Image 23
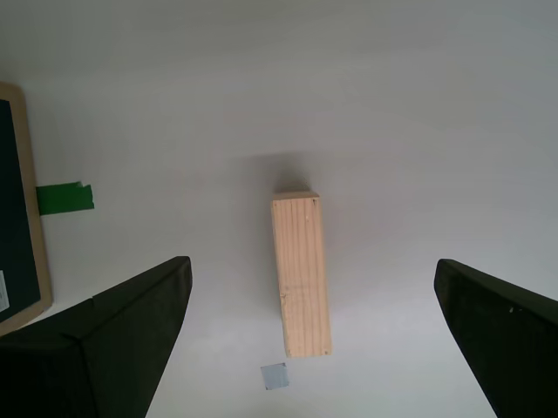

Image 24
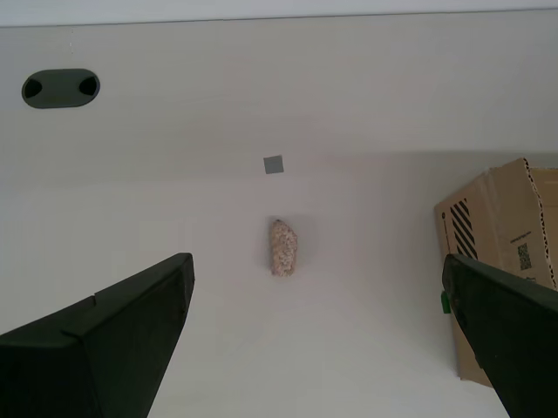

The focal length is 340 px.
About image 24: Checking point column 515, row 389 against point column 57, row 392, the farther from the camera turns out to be point column 515, row 389.
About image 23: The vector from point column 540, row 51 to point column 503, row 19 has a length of 1.7 inches.
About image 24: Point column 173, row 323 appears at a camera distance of 3.6 inches.
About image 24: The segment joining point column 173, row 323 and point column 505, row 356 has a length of 3.3 inches.
